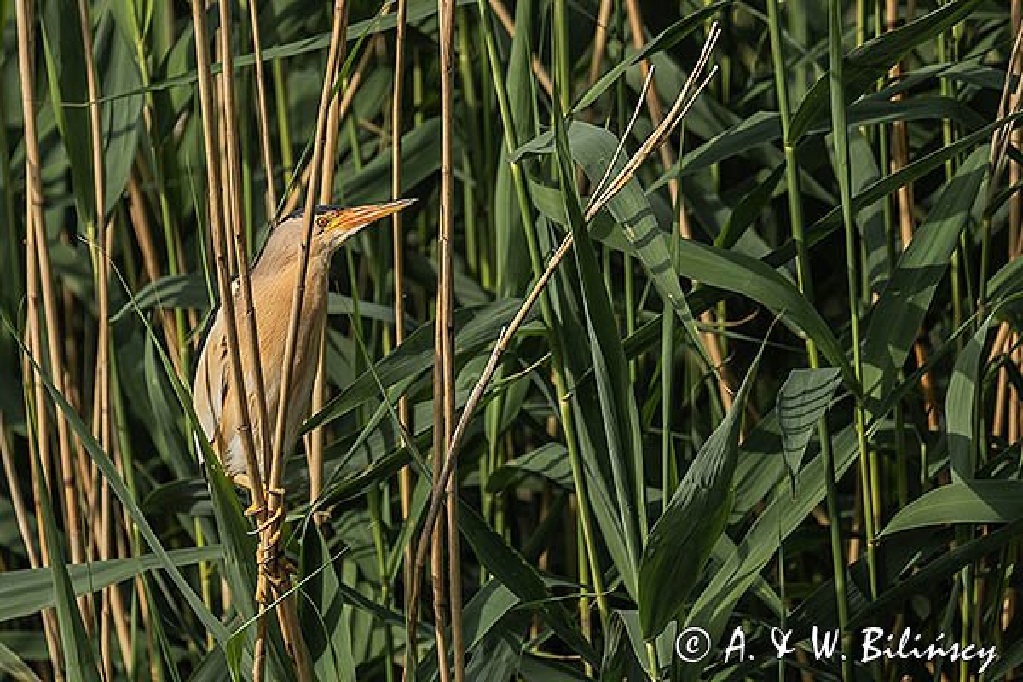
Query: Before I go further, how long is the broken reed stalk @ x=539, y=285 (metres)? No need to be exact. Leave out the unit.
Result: 0.4
